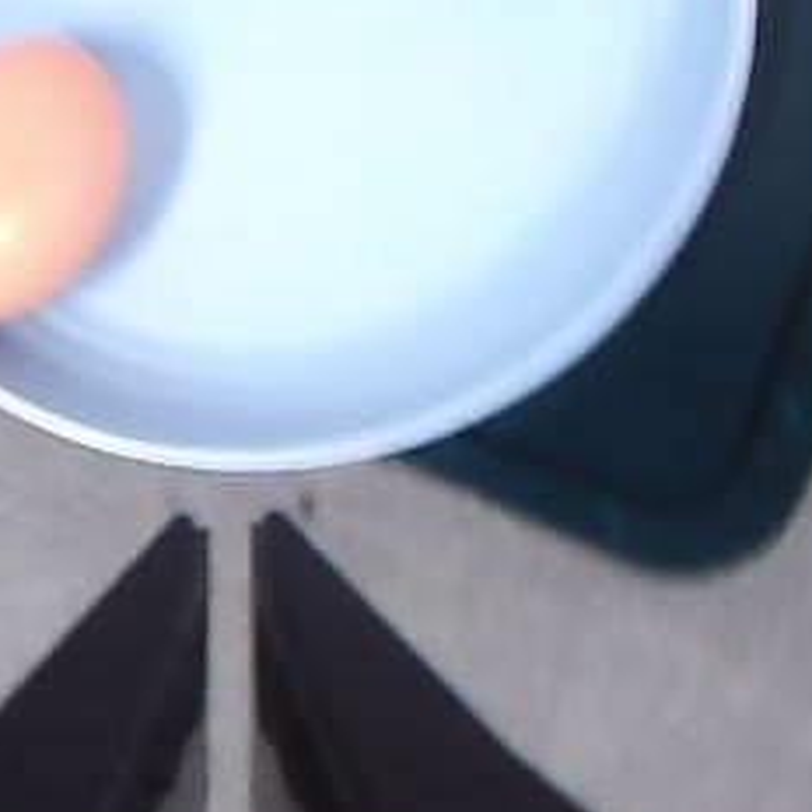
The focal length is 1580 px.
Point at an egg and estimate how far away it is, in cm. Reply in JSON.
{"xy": [8, 176], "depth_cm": 30.2}
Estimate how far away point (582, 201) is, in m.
0.318
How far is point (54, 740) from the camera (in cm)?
8.7
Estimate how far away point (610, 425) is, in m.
0.316
